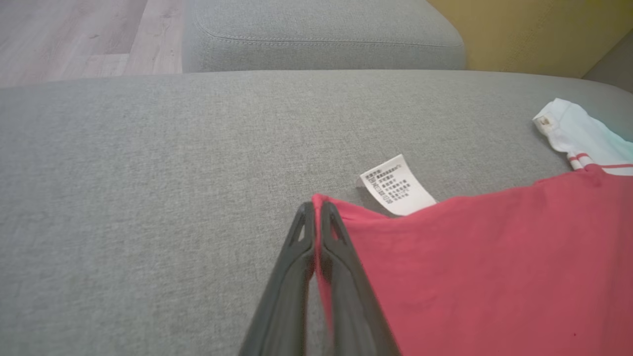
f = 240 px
(1) Which one is deeper in the image, the spot near column 534, row 34 or the floor near column 74, row 34?
Solution: The floor.
(2) From where the camera sits, does point column 422, row 183 lie nearer than point column 208, row 63?
Solution: Yes.
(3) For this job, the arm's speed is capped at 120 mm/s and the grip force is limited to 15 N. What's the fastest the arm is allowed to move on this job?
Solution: 120 mm/s
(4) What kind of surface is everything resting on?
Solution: A grey fabric surface, like a sofa
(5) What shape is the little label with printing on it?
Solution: The label is roughly rectangular.
(6) Taking point column 391, row 238 as the closer one, how much farther is point column 223, row 45?
Solution: 22.1 cm.
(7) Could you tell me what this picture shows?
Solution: A dark gripper is pinching the edge of a red cloth with a white printed tag, with a white item with red stripes lying nearby on a grey fabric surface.
